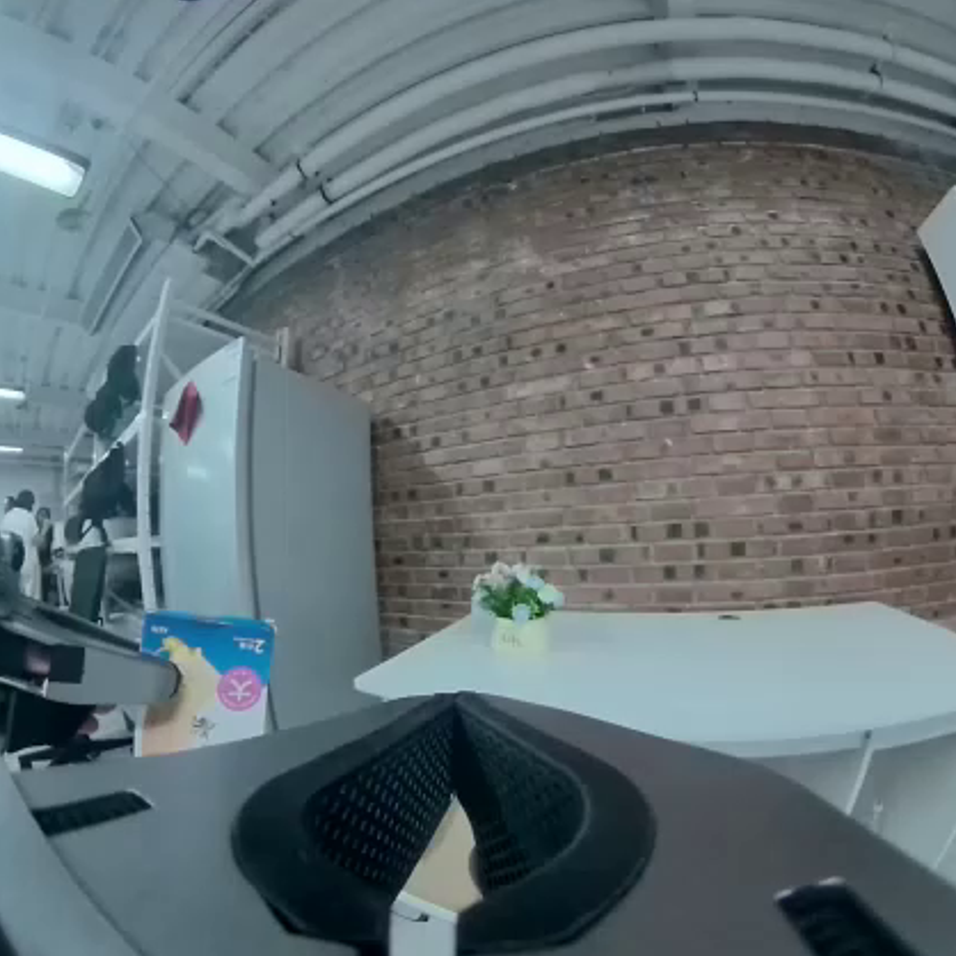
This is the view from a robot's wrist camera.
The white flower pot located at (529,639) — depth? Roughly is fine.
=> 26 inches
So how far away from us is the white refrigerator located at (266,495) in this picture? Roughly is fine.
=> 31 inches
